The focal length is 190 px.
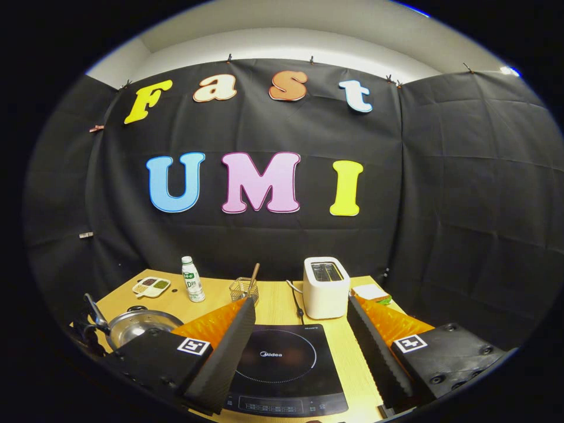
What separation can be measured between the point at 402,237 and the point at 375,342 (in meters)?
1.09

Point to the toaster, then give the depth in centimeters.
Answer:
(326, 286), 48.1 centimeters

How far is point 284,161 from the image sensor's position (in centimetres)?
87.8

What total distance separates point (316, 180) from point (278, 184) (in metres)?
0.19

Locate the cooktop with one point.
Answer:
(281,364)

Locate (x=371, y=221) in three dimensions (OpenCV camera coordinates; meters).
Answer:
(0.488, 0.059, 0.949)

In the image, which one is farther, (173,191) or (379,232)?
(379,232)

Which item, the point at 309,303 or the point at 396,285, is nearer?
the point at 309,303

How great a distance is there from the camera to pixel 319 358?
296 mm

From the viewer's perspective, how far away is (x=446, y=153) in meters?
0.68

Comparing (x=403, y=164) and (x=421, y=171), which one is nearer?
(x=421, y=171)

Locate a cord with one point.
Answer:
(294, 299)

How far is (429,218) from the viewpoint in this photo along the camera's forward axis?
780mm

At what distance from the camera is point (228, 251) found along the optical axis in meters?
0.91

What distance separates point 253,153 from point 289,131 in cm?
21.8

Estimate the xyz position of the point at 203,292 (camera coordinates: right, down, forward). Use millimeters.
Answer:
(-321, 360, 640)

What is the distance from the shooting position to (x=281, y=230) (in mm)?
915

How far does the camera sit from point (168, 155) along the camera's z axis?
0.80 m

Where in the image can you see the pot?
[137,326]

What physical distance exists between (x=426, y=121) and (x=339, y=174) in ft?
2.41

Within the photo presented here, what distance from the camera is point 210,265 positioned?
91.2 cm
